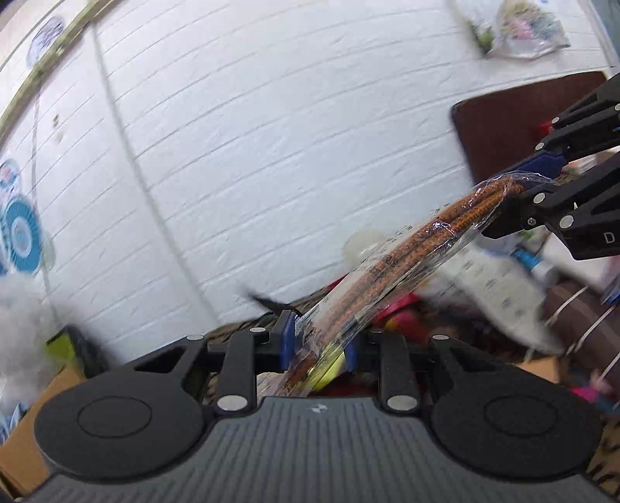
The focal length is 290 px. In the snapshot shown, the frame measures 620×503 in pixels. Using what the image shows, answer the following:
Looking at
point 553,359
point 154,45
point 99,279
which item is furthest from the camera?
point 99,279

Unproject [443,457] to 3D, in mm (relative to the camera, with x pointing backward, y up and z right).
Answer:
(-41, -38, 24)

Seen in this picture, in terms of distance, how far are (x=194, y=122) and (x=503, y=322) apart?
0.514 meters

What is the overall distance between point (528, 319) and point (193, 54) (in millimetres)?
602

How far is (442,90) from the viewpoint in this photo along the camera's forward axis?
1.450ft

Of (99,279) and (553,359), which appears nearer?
(553,359)

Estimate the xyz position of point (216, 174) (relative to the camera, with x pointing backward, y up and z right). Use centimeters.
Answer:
(-45.7, 13.6, -17.0)

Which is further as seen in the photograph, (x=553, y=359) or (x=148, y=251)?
(x=148, y=251)

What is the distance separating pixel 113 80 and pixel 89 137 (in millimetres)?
121

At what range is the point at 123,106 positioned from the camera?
0.396 metres

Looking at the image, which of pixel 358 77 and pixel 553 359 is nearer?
pixel 553 359

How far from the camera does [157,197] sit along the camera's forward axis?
0.453 metres

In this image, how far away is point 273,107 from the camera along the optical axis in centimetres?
43.2

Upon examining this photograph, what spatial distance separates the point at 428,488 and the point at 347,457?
16mm

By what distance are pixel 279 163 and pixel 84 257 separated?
17.66 inches

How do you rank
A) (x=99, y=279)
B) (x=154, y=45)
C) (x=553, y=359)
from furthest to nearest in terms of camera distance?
(x=99, y=279) → (x=154, y=45) → (x=553, y=359)

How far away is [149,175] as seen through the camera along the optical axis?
0.441m

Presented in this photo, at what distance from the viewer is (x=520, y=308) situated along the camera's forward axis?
0.701 feet

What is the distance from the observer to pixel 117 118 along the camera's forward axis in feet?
1.314

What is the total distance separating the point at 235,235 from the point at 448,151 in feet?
1.363

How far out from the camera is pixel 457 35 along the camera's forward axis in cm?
40.2

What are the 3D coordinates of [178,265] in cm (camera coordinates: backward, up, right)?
(-49.3, -1.9, -25.4)

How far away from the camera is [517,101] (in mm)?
454
